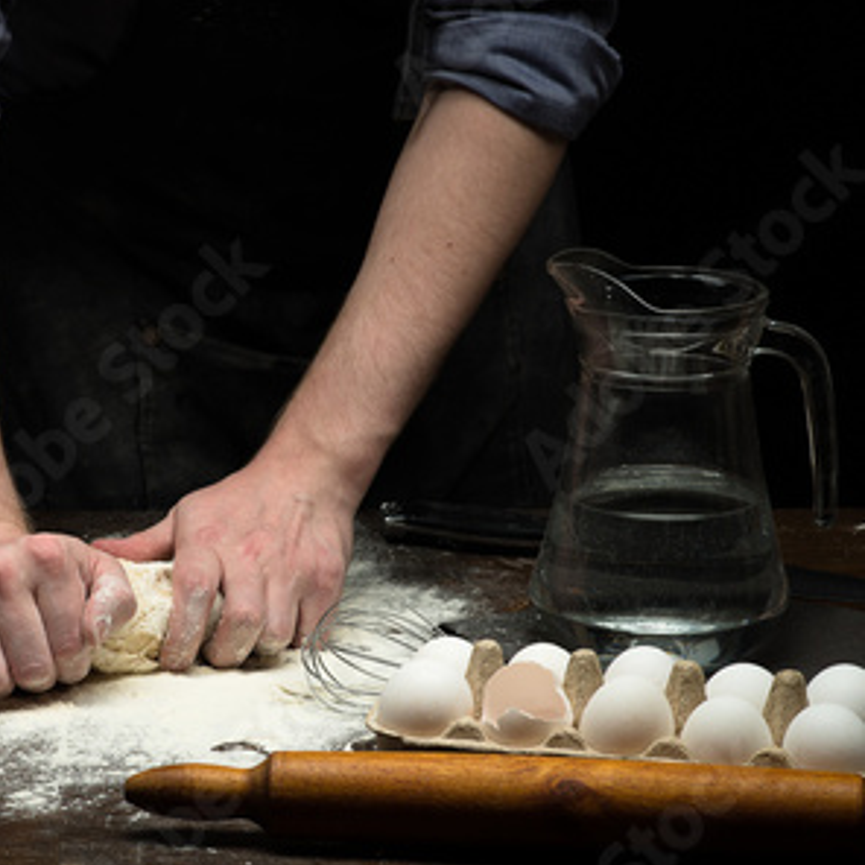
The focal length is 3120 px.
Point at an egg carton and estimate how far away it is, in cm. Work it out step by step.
Location: (582, 688)
Edges: (366, 717), (805, 705)
Size in pixels = √((805 − 366)² + (717 − 705)²) = 439 px
Physical size ≈ 20.4 cm
Distance from the camera = focal length × physical size / size in pixels = 3120 × 20.4 / 439 = 145.0 cm
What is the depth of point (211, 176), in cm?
202.8
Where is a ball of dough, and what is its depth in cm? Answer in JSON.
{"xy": [106, 658], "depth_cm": 160.5}
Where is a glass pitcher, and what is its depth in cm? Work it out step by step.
Location: (673, 463)
Edges: (661, 647), (682, 267)
Size in pixels = √((682 − 661)² + (647 − 267)²) = 381 px
Physical size ≈ 18.7 cm
Distance from the camera = focal length × physical size / size in pixels = 3120 × 18.7 / 381 = 153.1 cm
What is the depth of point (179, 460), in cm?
207.7
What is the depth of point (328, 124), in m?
2.016
